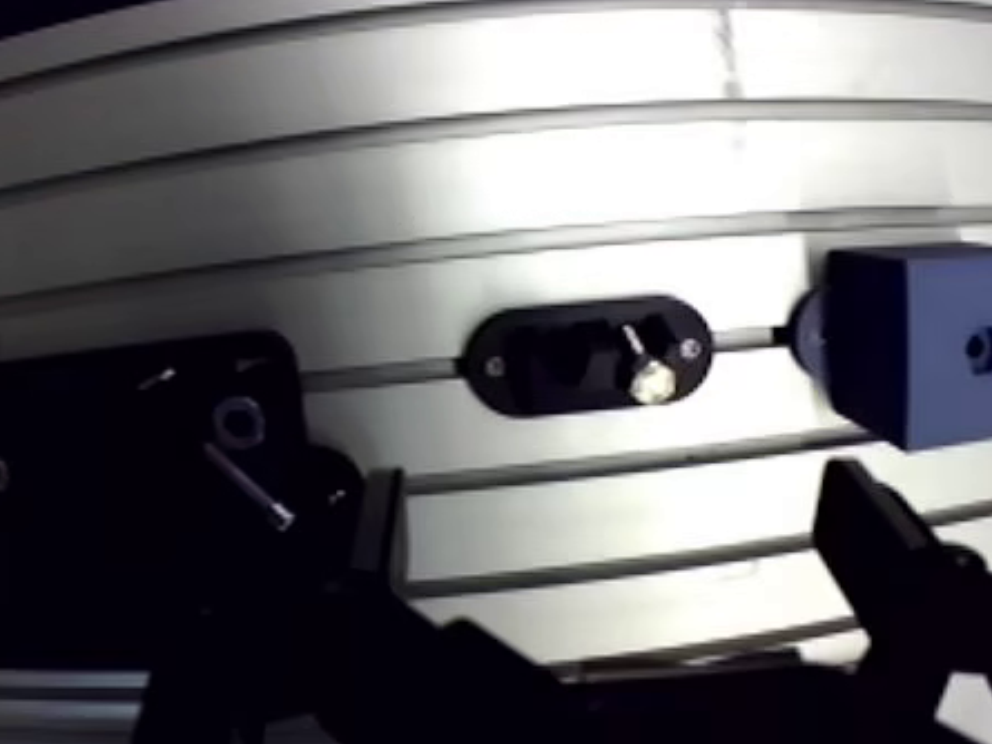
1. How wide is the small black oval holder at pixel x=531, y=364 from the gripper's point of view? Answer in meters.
0.045 meters
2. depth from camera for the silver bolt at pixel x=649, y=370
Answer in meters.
0.307 meters
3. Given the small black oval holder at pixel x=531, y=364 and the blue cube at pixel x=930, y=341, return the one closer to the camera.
The blue cube
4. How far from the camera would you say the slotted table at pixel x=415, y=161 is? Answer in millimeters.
339 millimeters
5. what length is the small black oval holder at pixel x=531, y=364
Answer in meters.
0.108 meters
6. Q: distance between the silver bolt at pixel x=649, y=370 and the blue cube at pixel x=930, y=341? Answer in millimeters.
110 millimeters
